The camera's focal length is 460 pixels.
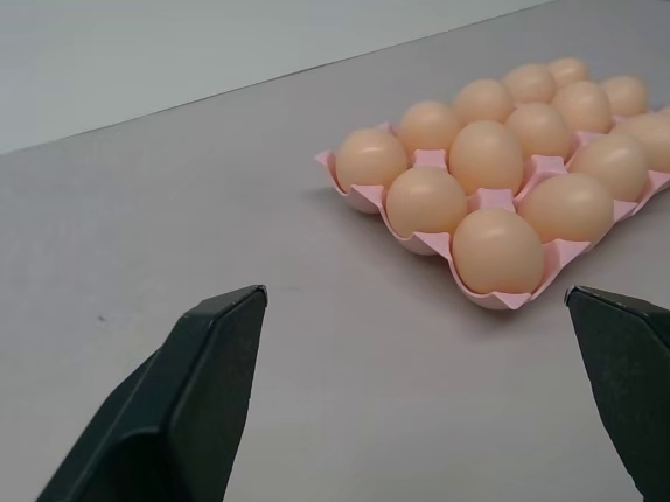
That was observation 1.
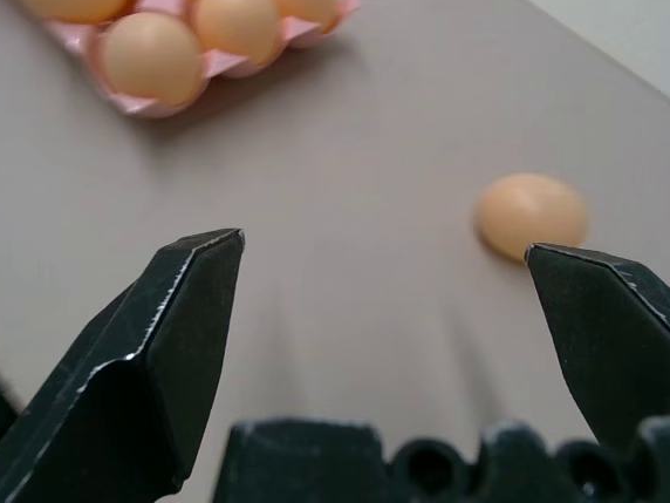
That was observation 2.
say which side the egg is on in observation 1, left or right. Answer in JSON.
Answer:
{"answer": "right"}
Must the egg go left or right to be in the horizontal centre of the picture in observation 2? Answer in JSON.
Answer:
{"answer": "right"}
